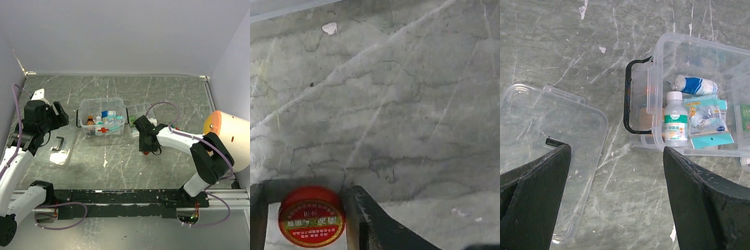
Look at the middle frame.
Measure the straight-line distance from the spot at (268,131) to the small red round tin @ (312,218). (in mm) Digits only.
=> 37
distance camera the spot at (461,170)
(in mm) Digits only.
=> 151
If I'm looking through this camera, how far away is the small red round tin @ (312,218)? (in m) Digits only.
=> 0.145
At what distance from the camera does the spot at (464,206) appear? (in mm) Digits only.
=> 158
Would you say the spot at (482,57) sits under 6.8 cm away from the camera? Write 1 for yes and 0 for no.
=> 0
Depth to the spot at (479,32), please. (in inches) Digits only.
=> 5.1
